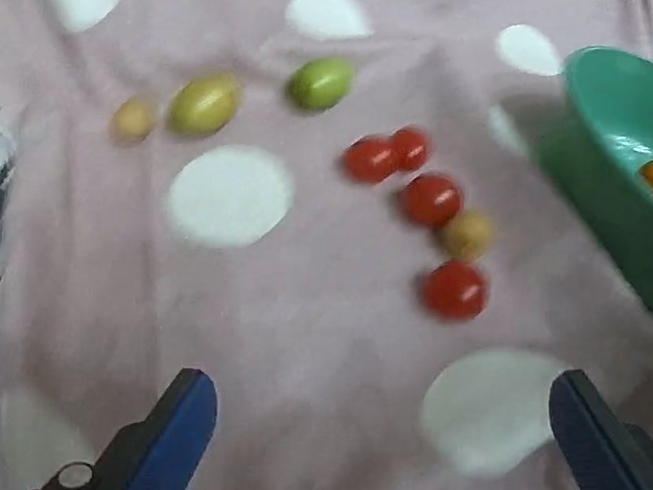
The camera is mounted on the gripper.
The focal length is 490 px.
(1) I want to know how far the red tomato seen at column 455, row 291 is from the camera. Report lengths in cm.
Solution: Roughly 22.7 centimeters.
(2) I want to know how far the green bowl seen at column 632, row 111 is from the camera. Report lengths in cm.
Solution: Roughly 35.6 centimeters.
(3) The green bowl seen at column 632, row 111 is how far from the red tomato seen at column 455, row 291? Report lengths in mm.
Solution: Roughly 250 millimeters.
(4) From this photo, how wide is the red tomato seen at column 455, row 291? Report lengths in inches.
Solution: Roughly 1.2 inches.
